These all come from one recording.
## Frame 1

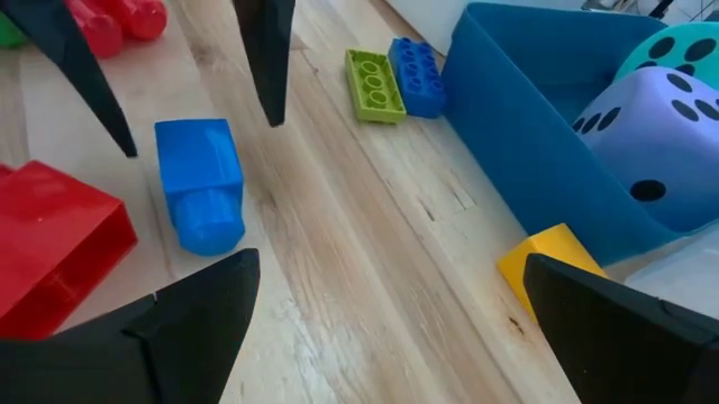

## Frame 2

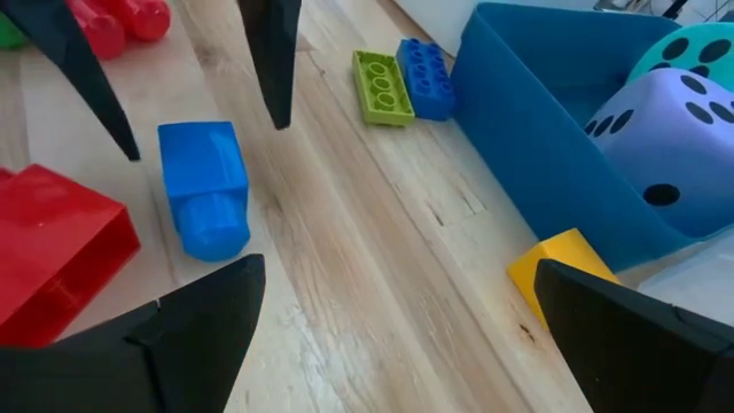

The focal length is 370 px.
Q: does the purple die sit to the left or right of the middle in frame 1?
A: Right.
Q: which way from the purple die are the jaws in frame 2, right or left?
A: Left.
